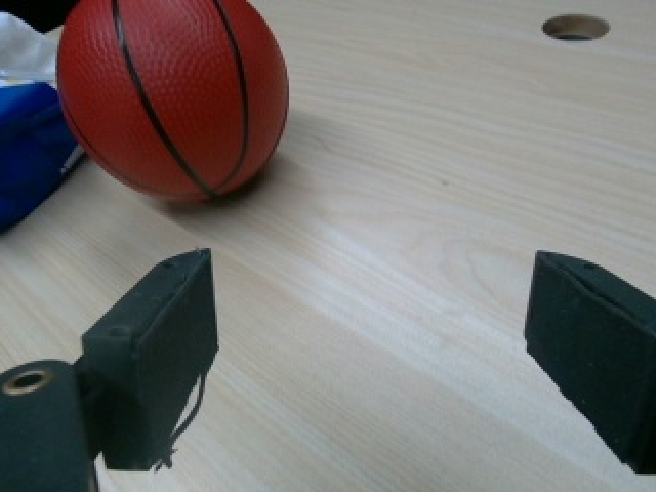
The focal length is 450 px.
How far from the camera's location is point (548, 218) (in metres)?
0.235

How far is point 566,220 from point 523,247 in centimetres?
3.0

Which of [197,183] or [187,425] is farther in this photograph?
[197,183]

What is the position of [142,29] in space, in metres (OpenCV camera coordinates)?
(-0.083, -0.097, 0.200)

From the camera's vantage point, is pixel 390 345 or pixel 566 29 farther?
pixel 566 29

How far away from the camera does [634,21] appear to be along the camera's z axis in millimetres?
353

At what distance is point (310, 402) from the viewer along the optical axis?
190 mm

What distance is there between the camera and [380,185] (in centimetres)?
27.2

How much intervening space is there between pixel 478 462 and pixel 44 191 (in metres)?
0.317

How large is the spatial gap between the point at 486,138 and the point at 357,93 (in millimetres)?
110

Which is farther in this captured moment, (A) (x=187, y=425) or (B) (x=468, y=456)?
(A) (x=187, y=425)

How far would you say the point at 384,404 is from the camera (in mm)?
184

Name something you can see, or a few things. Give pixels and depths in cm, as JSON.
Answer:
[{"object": "red mini basketball", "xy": [175, 93], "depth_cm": 20.6}]

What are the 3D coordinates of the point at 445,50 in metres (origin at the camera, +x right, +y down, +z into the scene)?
(0.098, -0.163, 0.368)

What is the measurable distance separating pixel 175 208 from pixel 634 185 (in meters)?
0.271

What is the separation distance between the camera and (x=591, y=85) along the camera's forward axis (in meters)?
0.306

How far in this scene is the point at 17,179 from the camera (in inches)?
11.40

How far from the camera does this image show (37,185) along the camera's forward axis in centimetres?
30.5
